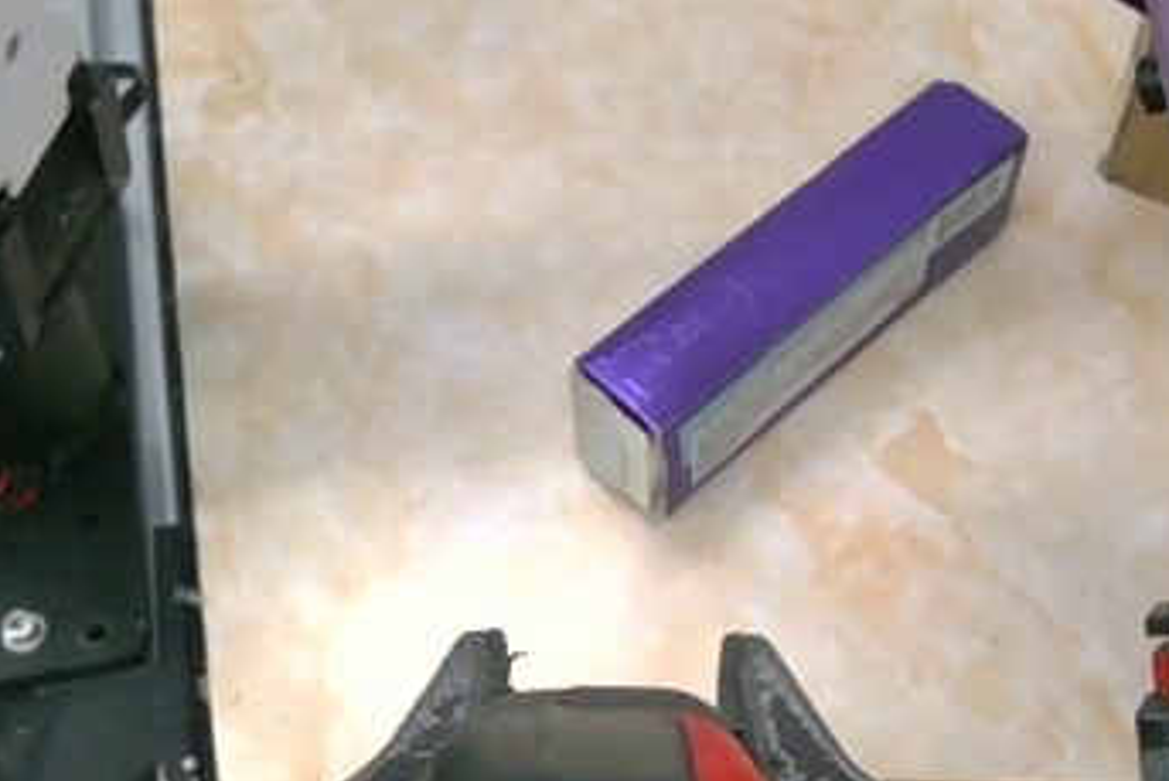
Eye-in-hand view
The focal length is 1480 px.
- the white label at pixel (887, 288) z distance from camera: 51.1 centimetres.
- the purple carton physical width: 5.7 centimetres.
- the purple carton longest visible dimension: 19.2 centimetres.
